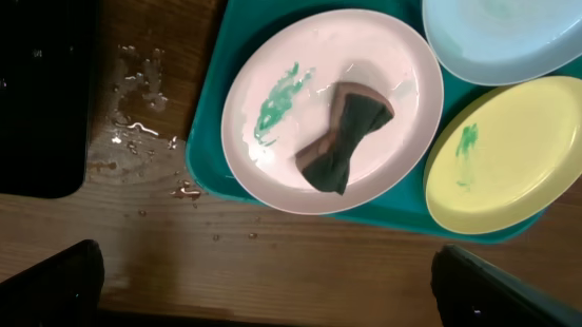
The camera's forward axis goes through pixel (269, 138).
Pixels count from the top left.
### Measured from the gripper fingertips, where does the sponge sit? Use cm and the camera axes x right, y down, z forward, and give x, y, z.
(7.5, -5.4, 17.4)

